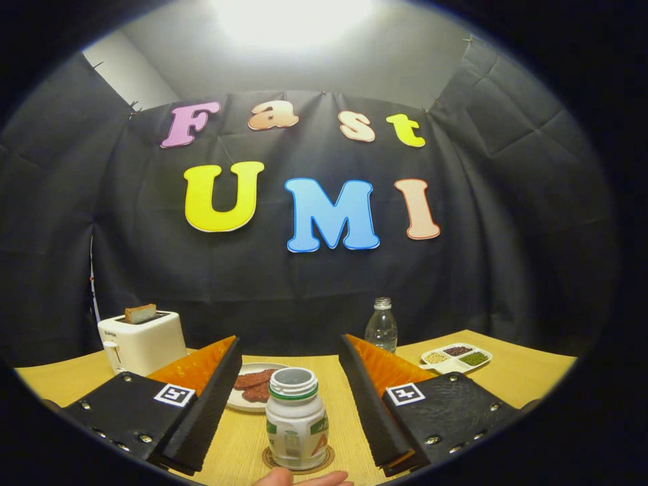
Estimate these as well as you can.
In the real scene, the white toaster at pixel (142, 341) and point (352, 229) are separated by 708 mm, point to point.
Measured point to point, point (365, 147) and the wooden table at pixel (329, 377) are 938 mm apart.
The straight-line distance between point (196, 288) and point (322, 272) is 429 mm.
Of the wooden table at pixel (329, 377) and the white toaster at pixel (142, 341), the camera is closer to the white toaster.
